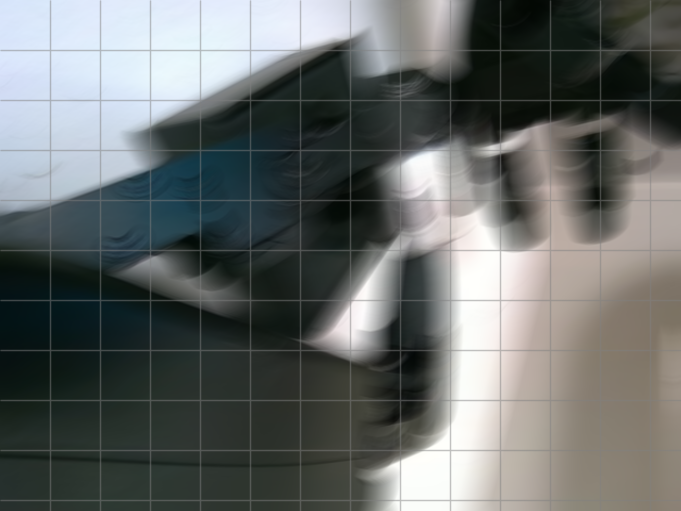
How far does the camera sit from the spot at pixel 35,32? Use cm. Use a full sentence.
The estimated depth of the spot at pixel 35,32 from the camera is 11.4 cm.

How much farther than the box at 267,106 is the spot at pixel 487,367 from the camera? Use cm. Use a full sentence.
Seen from the camera, the spot at pixel 487,367 lies further off than the box at 267,106 by about 45.2 cm.

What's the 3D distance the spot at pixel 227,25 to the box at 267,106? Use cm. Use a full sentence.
From the spot at pixel 227,25 to the box at 267,106 it is 6.1 cm.

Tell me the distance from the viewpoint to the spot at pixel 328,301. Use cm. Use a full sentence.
The image puts the spot at pixel 328,301 at a depth of 16.8 cm.

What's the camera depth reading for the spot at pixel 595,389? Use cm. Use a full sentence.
Seen from the camera, the spot at pixel 595,389 lies at a depth of 77.7 cm.

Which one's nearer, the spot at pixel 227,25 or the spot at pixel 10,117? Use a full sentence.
The nearer to the camera, of the spot at pixel 227,25 and the spot at pixel 10,117, is the spot at pixel 10,117.

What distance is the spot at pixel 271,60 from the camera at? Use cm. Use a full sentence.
Seen from the camera, the spot at pixel 271,60 lies at a depth of 19.1 cm.

